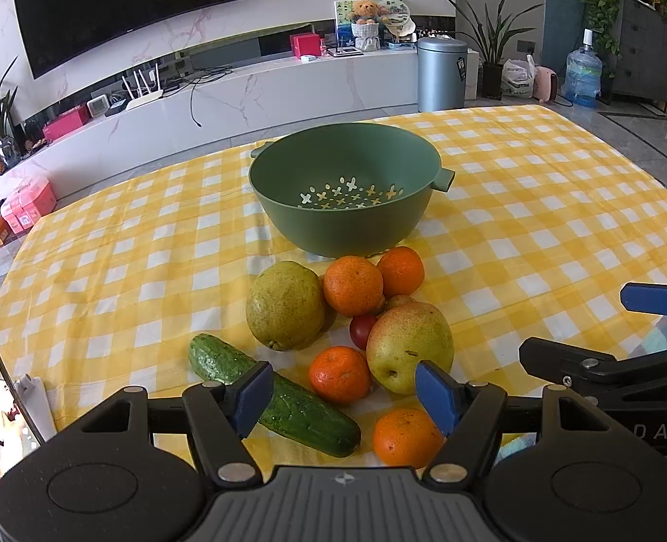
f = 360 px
How far apart are pixel [411, 57] and pixel [469, 305] in real space, point to point? Use a full sentence. In the real scene, pixel [411, 57] and pixel [469, 305] are separated by 176.1 centimeters, point to point.
Would you say pixel [85, 439] sits under 3 centimeters away from the camera? True or false? false
How far does pixel [85, 439] sit from pixel [222, 76]? Use a full sentence. The 3D distance between pixel [222, 76] and pixel [85, 439] comes to 185.5 centimeters.
Compute the norm of the vector from pixel [329, 229] to pixel [488, 99]. Use a full sentence. The distance separating pixel [329, 229] and pixel [488, 99] is roughly 205.8 centimeters.
Need depth of pixel [488, 99] from the camera. Use a full sentence. In this image, the depth of pixel [488, 99] is roughly 184.8 centimeters.
What depth does the camera see pixel [222, 76] at? Use a full sentence. Seen from the camera, pixel [222, 76] lies at a depth of 154.2 centimeters.
Depth check: which is nearer the camera, pixel [469, 305] or pixel [411, 57]? Use a full sentence. Of pixel [469, 305] and pixel [411, 57], the one in front from the camera's view is pixel [469, 305].
